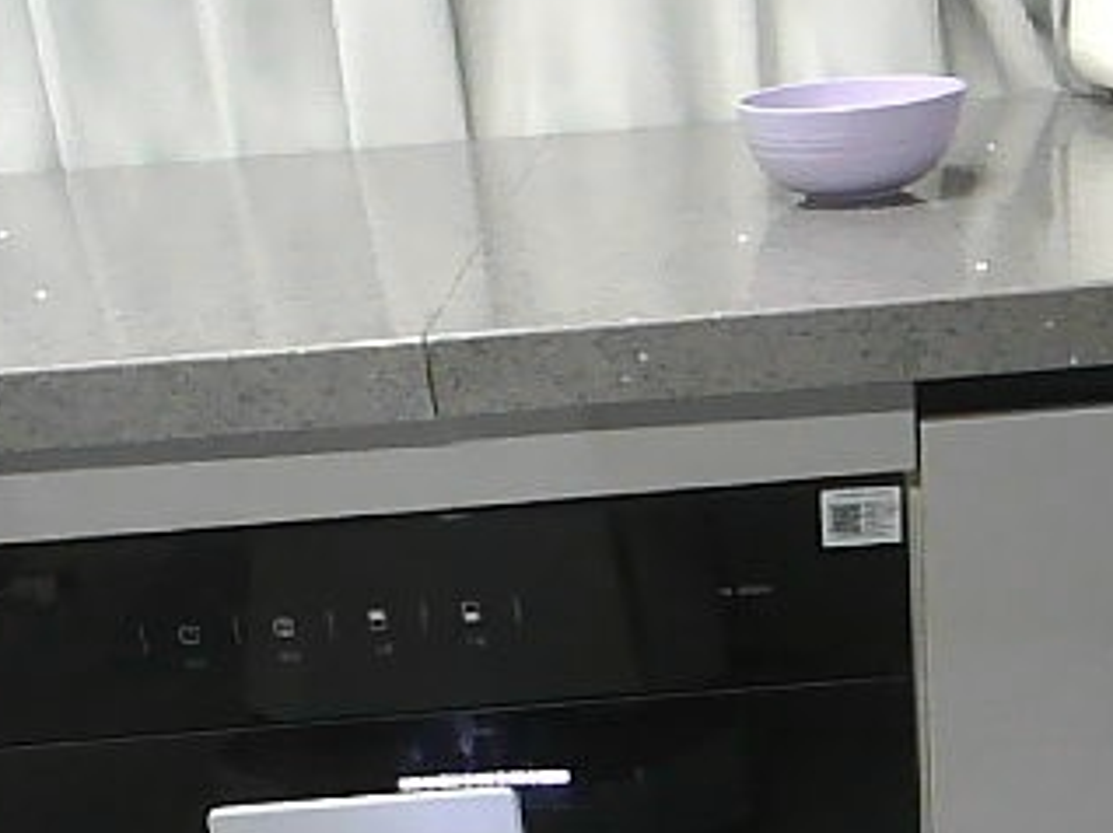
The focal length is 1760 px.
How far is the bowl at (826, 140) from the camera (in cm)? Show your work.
Real size ≈ 11.5 cm
Edge pixels: (751, 144), (954, 134)
Size in pixels = √((954 − 751)² + (144 − 134)²) = 203 px
Distance = focal length × real size / size in pixels = 1760 × 11.5 / 203 = 99.7 cm
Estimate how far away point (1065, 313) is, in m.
0.808
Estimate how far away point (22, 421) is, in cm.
82.4
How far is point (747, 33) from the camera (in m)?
1.381
